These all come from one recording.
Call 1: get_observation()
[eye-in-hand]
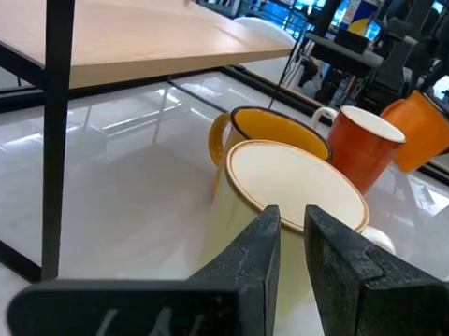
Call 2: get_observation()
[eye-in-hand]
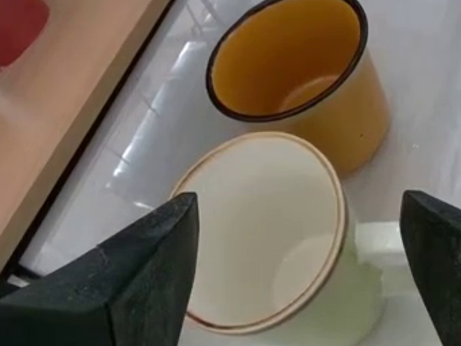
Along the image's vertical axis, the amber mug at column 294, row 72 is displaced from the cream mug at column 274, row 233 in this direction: up.
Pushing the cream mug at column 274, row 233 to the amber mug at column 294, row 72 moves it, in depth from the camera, farther
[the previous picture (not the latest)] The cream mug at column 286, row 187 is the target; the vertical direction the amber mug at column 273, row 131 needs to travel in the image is down.
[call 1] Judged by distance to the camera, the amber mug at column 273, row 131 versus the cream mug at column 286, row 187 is farther.
